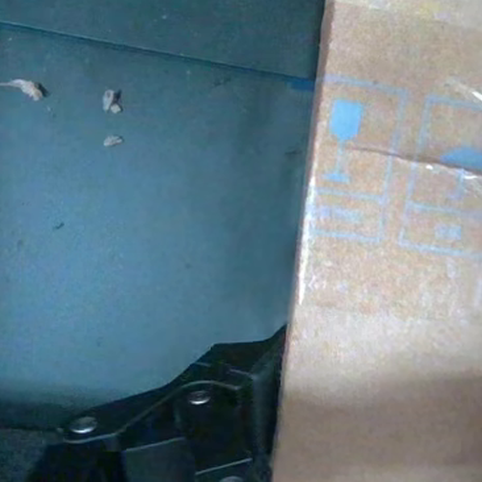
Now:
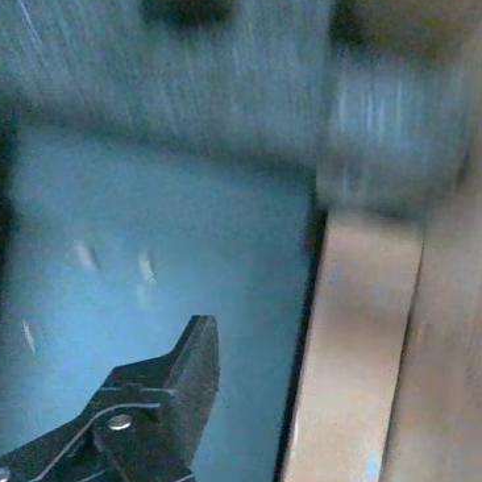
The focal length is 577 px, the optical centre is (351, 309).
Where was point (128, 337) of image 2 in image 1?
[94, 193]
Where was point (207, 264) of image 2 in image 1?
[187, 95]
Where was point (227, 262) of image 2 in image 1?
[212, 93]
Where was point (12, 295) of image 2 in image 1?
out of view
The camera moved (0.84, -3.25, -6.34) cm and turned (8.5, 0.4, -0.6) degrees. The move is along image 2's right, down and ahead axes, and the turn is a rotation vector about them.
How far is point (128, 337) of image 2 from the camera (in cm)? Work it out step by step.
Same point in image 1: (94, 193)
Lens distortion: small
With the camera's turn undone = (94, 193) rotated by (-8.5, -0.4, 0.6) degrees = (95, 277)
Disparity in y = 277 - 337 = -60 px
Pixels from centre = 277 - 309 = -32 px
Depth = (focal length × move down - pixels from centre × move ahead) / disparity = (577 × (-3.25) - (-32) × (-6.34)) / (-60) = (-1875.25 - 202.88) / (-60) = -2078.13 / (-60) = 34.6 cm
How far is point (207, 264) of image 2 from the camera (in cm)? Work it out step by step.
Same point in image 1: (187, 95)
Lens distortion: small
With the camera's turn undone = (187, 95) rotated by (-8.5, -0.4, 0.6) degrees = (191, 186)
Disparity in y = 186 - 264 = -78 px
Pixels from centre = 186 - 309 = -123 px
Depth = (focal length × move down - pixels from centre × move ahead) / disparity = (577 × (-3.25) - (-123) × (-6.34)) / (-78) = (-1875.25 - 779.82) / (-78) = -2655.07 / (-78) = 34.0 cm
